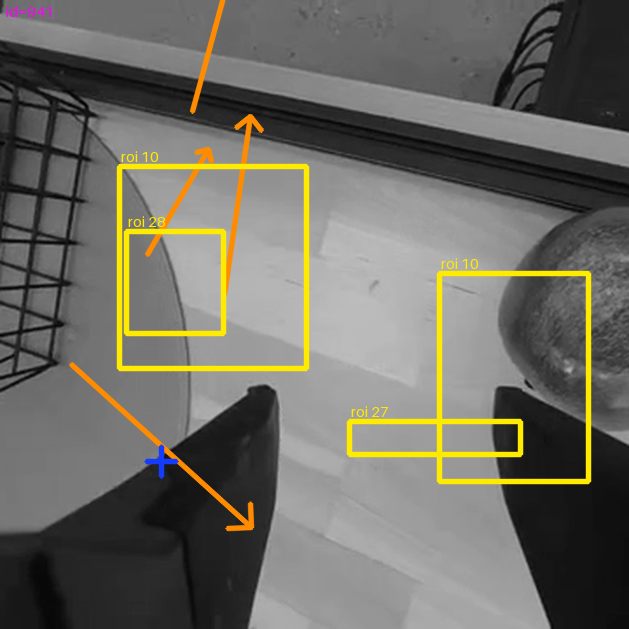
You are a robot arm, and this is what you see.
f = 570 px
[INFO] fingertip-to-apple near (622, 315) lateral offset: 3.2 in right.
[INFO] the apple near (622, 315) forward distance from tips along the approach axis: 3.0 in.
